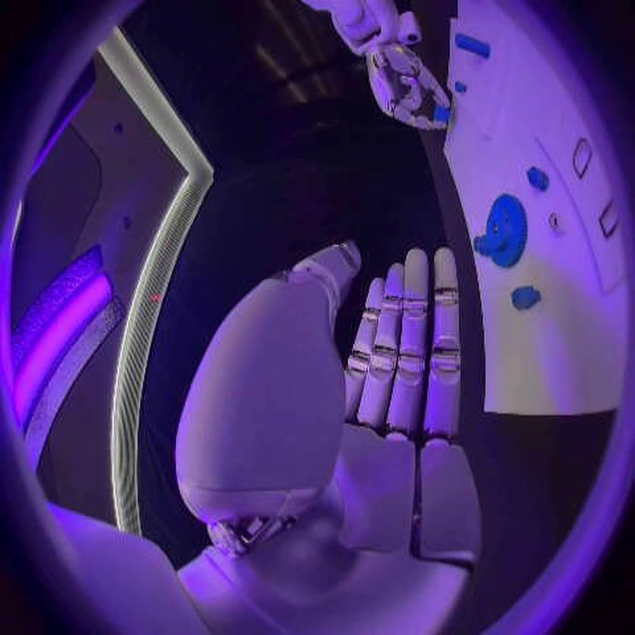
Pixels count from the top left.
The 3D distance between point (x=181, y=197) and point (x=179, y=207) comes to 9 centimeters.
Seen from the camera, point (x=179, y=207) lies at a depth of 120 centimeters.
The distance between the lens and point (x=181, y=197) is 122 centimeters.
